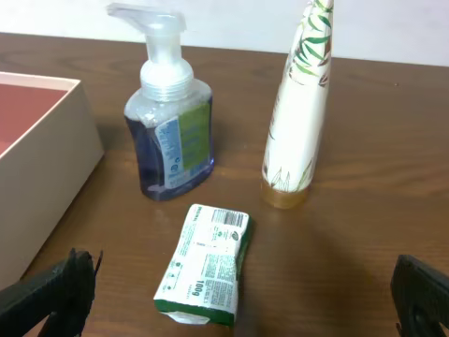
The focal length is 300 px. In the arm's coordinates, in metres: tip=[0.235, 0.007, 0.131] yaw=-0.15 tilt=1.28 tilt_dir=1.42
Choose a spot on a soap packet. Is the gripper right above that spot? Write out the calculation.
Soap packet: at (205, 265)
Where the gripper would land: below the picture
Gap right in the picture: about -0.025 m
Gap up in the picture: about 0.069 m
Picture right, in the arm's axes = (cos(yaw), sin(yaw)) = (cos(-0.15), sin(-0.15)) = (0.989, -0.149)
Picture up, in the arm's axes = (-sin(yaw), cos(yaw)) = (0.149, 0.989)
Move = gap right * picture right + gap up * picture up = -0.025 * (0.989, -0.149) + 0.069 * (0.149, 0.989) = (-0.014, 0.072) m
Goal = tip + move = (0.235, 0.007) + (-0.014, 0.072) = (0.221, 0.079) m
Length of the move = sqrt((-0.014)^2 + 0.072^2) = 0.073 m
Lined up (within 0.02 m)? 0.073 >= 0.02, so no
